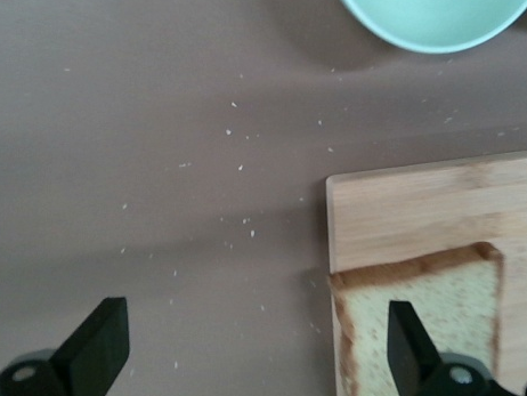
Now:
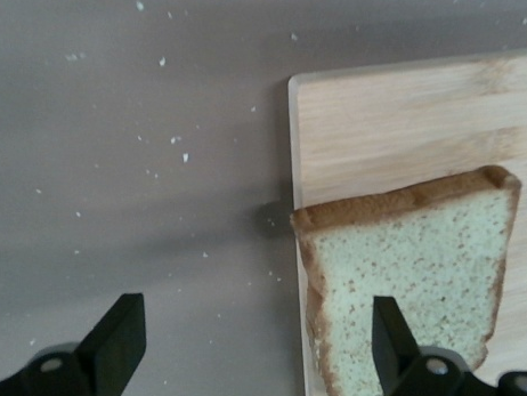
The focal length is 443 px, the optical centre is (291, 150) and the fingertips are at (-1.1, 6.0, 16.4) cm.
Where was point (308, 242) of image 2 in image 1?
[340, 297]
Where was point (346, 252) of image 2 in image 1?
[369, 307]
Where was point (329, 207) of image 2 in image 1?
[356, 271]
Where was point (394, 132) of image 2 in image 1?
[403, 217]
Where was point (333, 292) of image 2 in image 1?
[360, 338]
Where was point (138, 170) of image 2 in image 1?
[219, 242]
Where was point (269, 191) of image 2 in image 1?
[312, 259]
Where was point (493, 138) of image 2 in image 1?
[481, 221]
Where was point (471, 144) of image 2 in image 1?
[464, 225]
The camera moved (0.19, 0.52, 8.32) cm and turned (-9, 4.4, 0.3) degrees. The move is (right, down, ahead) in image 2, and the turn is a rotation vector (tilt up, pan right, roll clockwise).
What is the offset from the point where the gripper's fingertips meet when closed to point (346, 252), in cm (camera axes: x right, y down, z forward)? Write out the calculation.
In image 1: (369, 307)
Lens distortion: small
Without the rotation = (369, 307) rotated by (9, -4.4, -0.3) degrees = (332, 231)
Parallax in y = 231 - 252 = -21 px
Pixels from centre = 231 - 150 = 81 px
Depth = (focal length × move down - pixels from centre × move ahead) / parallax = (443 × 0.52 - 81 × 8.32) / (-21) = (230.36 - 673.92) / (-21) = -443.56 / (-21) = 21.1 cm
Right of the camera = (x - centre x) × depth / focal length = (346 - 291) × 21.1 / 443 = 2.6 cm
Down from the camera = (y - centre y) × depth / focal length = (252 - 150) × 21.1 / 443 = 4.9 cm
From the fingertips = (right, down, depth) - fingertips = (2.6, 4.9, 21.1) - (-1.1, 6.0, 16.4) = (3.7, -1.1, 4.7) cm
Between the fingers? no
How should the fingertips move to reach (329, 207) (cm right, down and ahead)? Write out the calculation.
In image 1: (356, 271)
Lens distortion: small
Without the rotation = (356, 271) rotated by (9, -4.4, -0.3) degrees = (321, 198)
Parallax in y = 198 - 207 = -9 px, too small to triangulate
Estimated depth ≈ 21.1 cm
Right of the camera = (x - centre x) × depth / focal length = (329 - 291) × 21.1 / 443 = 1.8 cm
Down from the camera = (y - centre y) × depth / focal length = (207 - 150) × 21.1 / 443 = 2.7 cm
From the fingertips = (right, down, depth) - fingertips = (1.8, 2.7, 21.1) - (-1.1, 6.0, 16.4) = (2.9, -3.3, 4.7) cm
Between the fingers? no
